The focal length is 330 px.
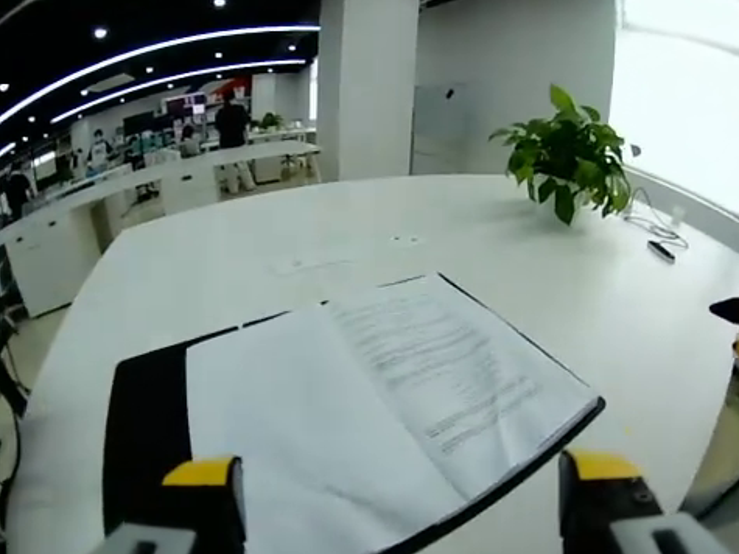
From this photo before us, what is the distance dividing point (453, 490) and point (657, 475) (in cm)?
20.8

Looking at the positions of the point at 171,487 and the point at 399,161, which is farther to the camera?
the point at 399,161

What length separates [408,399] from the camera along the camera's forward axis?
27.7cm

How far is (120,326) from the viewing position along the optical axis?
0.40 metres

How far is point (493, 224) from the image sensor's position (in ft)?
2.41

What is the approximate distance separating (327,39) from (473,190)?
98.12 inches

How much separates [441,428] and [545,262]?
446 mm

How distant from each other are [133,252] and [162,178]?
63.32 inches

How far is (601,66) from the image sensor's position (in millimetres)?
1622

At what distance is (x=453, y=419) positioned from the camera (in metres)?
0.25

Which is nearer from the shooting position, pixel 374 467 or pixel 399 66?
pixel 374 467

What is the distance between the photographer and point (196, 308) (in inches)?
17.10

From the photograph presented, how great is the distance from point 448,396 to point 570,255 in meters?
0.49

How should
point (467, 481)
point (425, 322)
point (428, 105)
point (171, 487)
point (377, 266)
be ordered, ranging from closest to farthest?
point (171, 487) → point (467, 481) → point (425, 322) → point (377, 266) → point (428, 105)

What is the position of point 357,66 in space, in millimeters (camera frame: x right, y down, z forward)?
(-149, -1805, 2382)

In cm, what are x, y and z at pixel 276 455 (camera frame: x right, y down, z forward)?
(-8.0, 14.3, 23.2)

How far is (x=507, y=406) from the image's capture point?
259mm

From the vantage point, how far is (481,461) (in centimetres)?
21.3

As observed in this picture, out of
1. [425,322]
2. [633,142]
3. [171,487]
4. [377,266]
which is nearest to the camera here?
[171,487]

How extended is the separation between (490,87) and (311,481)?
11.055ft

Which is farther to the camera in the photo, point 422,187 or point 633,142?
point 633,142

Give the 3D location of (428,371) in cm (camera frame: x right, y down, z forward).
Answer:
(5.7, 9.2, 30.7)

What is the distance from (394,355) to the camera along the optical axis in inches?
12.94
